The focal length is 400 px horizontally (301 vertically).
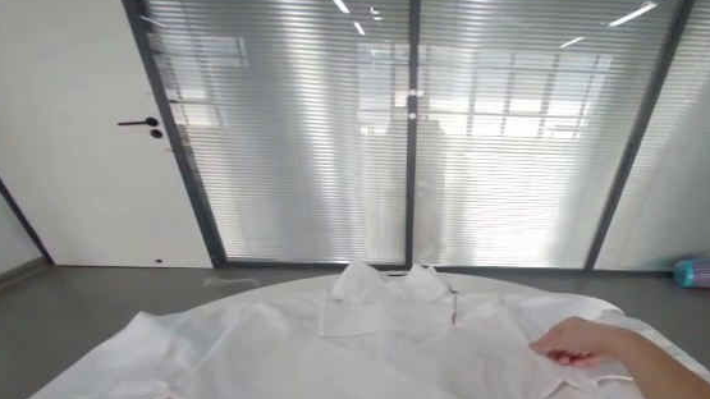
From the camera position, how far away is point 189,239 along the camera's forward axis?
2.514 meters

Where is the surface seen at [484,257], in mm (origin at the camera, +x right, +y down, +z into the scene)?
(1066, 602, 3214)

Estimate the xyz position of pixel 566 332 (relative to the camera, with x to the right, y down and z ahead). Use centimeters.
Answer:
(24.5, 19.8, 40.7)

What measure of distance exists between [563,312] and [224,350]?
19.15 inches

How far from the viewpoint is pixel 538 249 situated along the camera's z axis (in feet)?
9.473

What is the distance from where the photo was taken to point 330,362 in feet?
1.506

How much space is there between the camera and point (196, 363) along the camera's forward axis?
473 mm

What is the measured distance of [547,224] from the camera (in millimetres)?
2916

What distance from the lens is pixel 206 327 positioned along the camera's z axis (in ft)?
1.836

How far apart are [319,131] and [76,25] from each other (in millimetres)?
2007

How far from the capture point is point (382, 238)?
14.789 feet

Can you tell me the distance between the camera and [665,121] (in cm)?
192.8

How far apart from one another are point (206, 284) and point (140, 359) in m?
1.748

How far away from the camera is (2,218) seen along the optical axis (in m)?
2.640

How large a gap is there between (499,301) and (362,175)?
424.2 centimetres

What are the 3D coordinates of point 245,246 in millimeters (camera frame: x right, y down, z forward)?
(-1001, 602, 4007)
